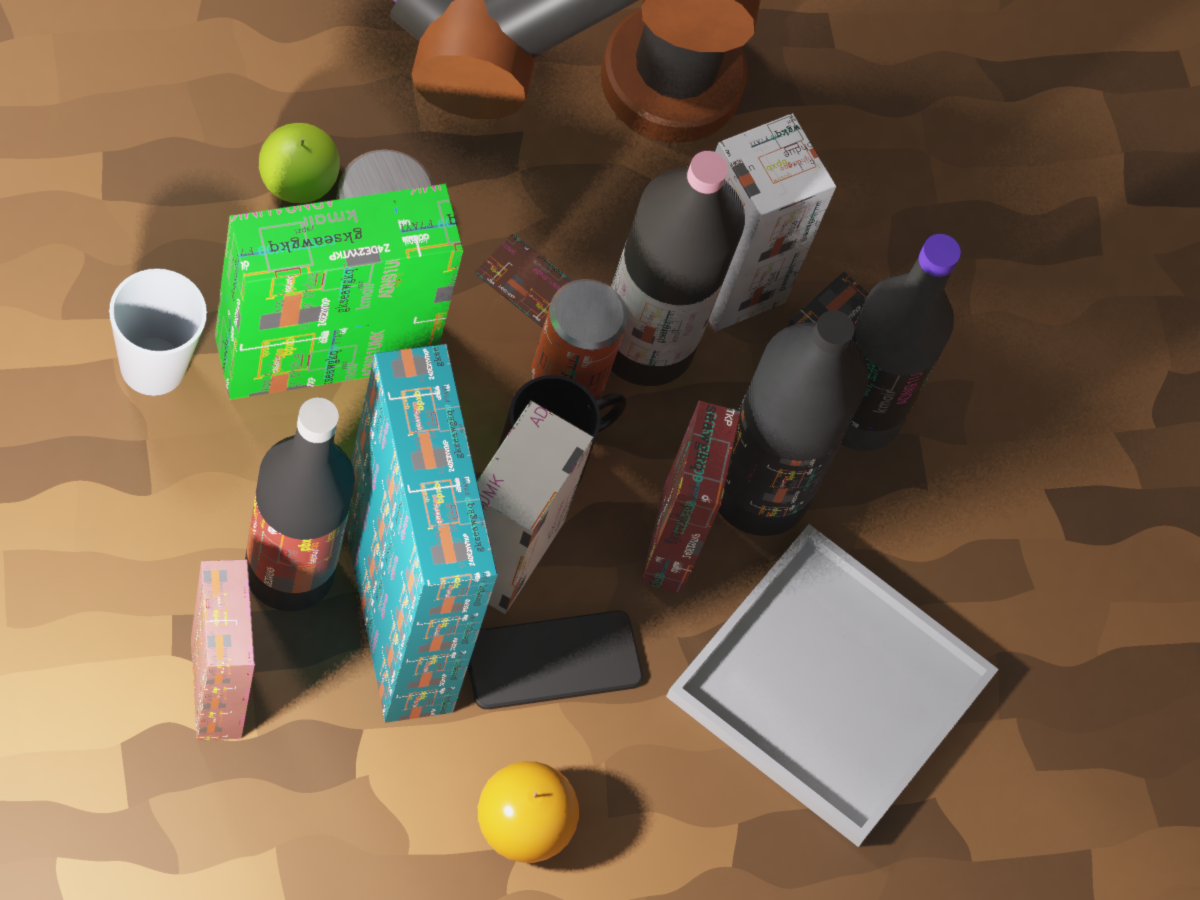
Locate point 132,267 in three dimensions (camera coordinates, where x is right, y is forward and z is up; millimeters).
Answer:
(-402, 3126, 157)

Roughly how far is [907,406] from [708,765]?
0.354 metres

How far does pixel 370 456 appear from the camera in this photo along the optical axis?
2.880 m

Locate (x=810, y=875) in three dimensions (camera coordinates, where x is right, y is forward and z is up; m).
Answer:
(0.173, 2.986, -0.350)

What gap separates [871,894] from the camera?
2.987 m

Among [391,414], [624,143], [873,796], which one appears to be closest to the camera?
[391,414]

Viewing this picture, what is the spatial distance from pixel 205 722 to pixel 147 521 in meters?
0.203

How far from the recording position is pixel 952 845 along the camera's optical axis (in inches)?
118.76

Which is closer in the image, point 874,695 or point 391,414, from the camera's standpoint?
point 391,414

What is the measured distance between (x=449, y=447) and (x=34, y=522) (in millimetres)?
433

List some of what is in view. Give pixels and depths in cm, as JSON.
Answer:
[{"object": "box", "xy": [418, 533], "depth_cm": 273.8}]

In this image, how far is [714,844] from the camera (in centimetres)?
298.5

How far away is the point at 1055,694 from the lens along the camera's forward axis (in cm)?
308.9

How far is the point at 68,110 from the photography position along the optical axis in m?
3.181

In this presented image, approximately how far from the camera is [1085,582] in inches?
123.52

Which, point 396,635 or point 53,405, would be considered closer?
point 396,635

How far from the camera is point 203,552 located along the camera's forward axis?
119.09 inches

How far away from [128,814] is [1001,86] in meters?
1.062
